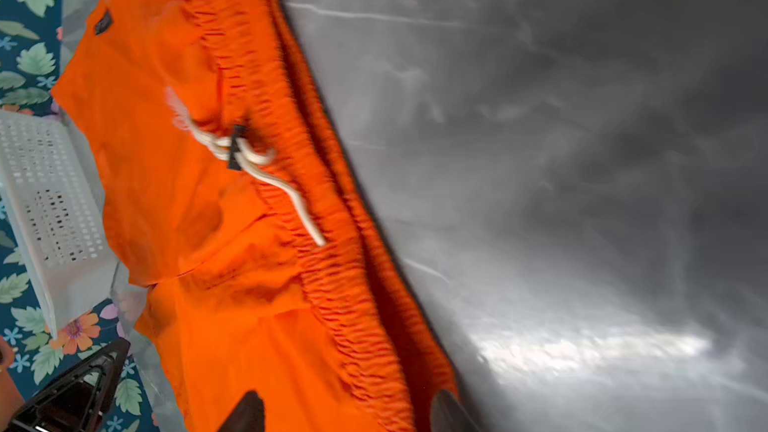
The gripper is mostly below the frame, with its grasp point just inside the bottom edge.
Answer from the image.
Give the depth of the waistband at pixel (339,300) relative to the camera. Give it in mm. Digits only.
172
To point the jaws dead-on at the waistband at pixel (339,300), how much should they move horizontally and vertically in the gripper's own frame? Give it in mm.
right by 1, then down by 26
